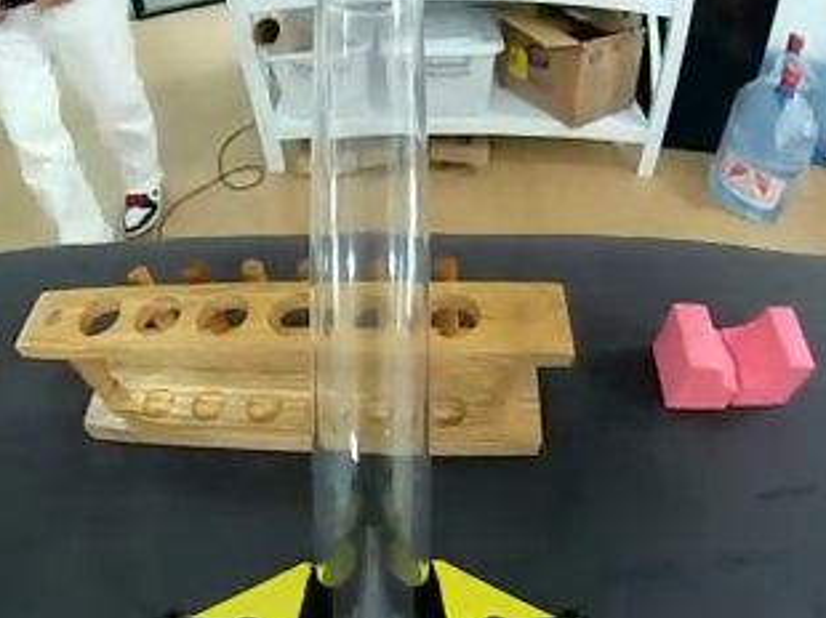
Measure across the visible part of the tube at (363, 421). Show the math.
Physical size: about 2.0 cm
Opposite edges: (315, 422), (427, 421)
Apparent size = sqrt((427 - 315)^2 + (422 - 421)^2) = 112 px
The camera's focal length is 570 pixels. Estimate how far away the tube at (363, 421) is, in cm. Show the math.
Distance = focal length * physical size / apparent size = 570 * 2.0 / 112 = 10.2 cm
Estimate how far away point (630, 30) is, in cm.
125.0
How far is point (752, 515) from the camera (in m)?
0.24
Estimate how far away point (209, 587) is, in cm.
23.9
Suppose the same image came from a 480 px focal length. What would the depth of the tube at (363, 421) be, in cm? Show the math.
Distance = focal length * physical size / apparent size = 480 * 2.0 / 112 = 8.6 cm
